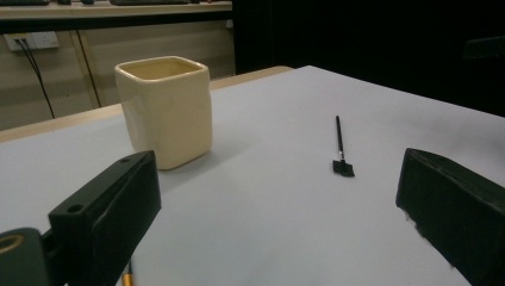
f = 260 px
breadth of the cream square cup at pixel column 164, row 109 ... 9.9 cm.
